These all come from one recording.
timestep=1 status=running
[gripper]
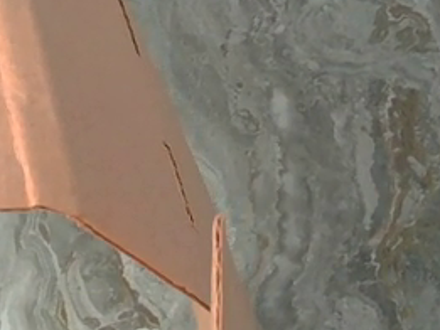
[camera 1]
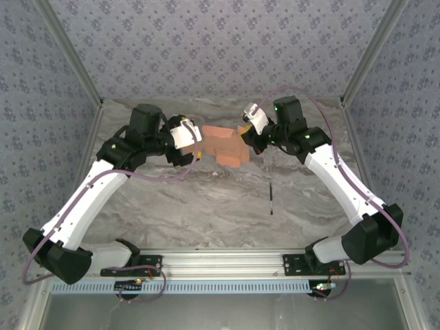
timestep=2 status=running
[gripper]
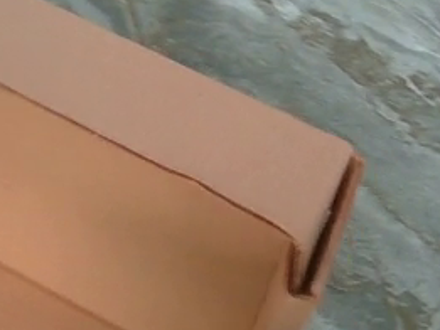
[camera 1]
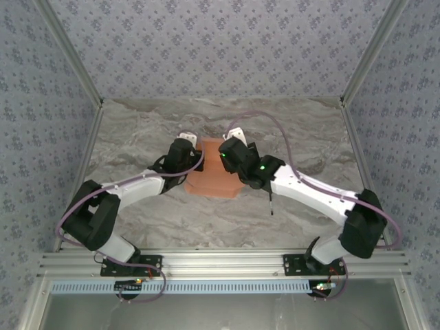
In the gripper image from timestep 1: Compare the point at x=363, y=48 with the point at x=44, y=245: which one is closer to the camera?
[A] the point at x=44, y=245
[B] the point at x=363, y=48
A
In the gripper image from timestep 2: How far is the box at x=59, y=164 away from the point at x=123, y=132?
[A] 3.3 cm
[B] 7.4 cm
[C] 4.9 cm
B
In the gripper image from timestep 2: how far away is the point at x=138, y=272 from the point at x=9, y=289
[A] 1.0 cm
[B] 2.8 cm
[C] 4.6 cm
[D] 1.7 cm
C
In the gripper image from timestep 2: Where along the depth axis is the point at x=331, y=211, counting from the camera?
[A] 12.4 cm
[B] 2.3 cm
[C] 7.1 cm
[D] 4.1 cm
A
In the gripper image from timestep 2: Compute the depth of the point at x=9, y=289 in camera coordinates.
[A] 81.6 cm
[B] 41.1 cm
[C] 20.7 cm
C
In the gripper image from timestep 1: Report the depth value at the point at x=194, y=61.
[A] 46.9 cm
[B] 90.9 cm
A
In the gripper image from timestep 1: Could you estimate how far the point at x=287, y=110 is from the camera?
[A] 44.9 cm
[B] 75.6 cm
A
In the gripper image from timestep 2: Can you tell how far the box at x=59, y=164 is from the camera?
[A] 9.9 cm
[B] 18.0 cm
B
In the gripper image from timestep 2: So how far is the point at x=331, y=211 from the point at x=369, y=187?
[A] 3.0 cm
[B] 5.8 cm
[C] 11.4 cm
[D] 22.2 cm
D
